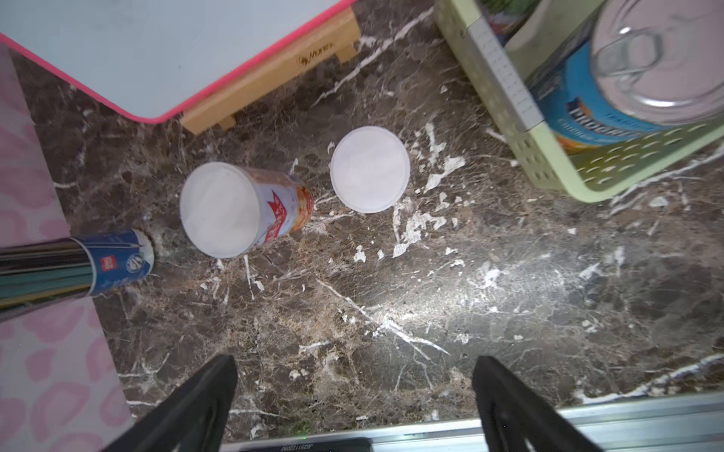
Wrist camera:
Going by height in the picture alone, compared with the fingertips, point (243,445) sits lower.
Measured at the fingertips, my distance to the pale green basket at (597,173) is 9 inches.
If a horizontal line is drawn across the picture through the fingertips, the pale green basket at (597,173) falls above it.
